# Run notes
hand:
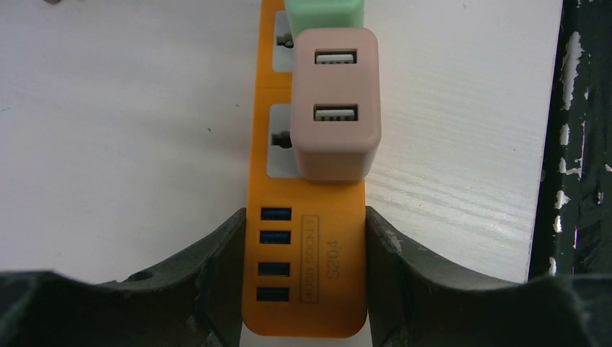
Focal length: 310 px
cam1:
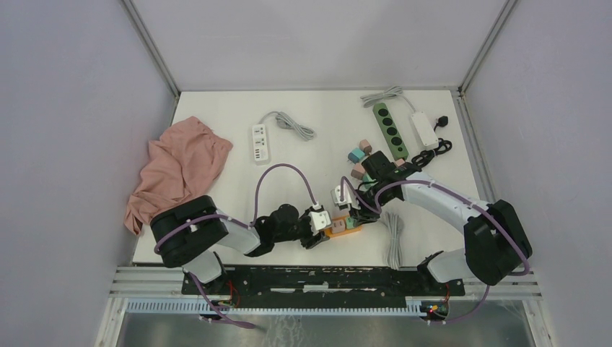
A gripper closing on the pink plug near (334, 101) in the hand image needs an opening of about 25 millimeters.
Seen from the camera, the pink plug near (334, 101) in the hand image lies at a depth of 88 millimeters.
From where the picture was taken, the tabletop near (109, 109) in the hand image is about 180 millimeters away.
